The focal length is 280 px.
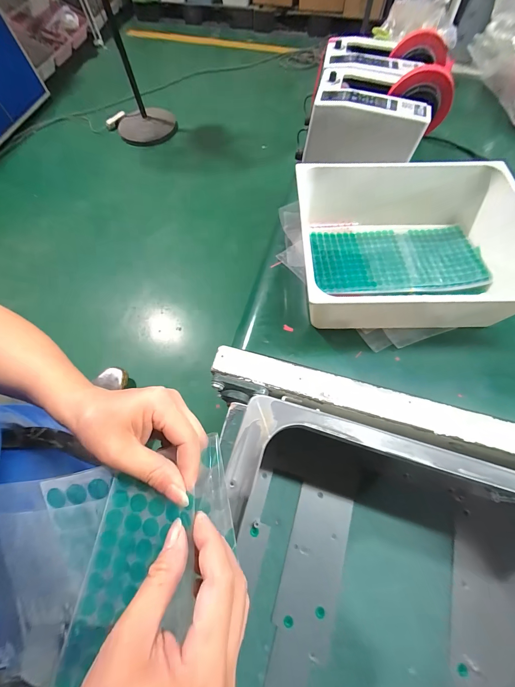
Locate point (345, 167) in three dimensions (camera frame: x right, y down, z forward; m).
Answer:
(0.154, -0.306, 0.490)

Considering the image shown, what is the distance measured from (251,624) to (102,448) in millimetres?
321

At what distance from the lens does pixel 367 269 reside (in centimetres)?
51.0

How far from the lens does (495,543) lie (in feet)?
1.185

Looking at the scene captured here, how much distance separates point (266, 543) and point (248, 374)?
225 millimetres

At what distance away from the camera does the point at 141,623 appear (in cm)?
14.1

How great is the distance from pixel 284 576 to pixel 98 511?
27.4 cm

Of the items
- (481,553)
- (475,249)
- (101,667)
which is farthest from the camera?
(475,249)

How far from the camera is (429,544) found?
363 millimetres

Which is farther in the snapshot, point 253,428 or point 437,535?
point 437,535

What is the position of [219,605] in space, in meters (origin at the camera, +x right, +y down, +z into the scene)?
(-0.019, 0.133, 0.142)

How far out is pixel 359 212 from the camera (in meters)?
0.556

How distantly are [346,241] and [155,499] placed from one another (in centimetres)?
51.5

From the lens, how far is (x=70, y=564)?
7.82 inches

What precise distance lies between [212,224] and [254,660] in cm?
166.1

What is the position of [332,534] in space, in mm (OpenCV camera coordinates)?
(98, 249, 366)

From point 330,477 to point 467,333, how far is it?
337 mm

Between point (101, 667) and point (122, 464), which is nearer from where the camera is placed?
point (101, 667)

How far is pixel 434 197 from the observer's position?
1.761 feet

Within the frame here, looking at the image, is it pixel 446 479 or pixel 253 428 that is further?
pixel 446 479

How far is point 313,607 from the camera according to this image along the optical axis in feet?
1.109

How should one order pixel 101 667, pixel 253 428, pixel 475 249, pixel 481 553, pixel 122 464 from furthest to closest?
1. pixel 475 249
2. pixel 481 553
3. pixel 253 428
4. pixel 122 464
5. pixel 101 667

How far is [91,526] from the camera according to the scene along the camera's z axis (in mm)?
194
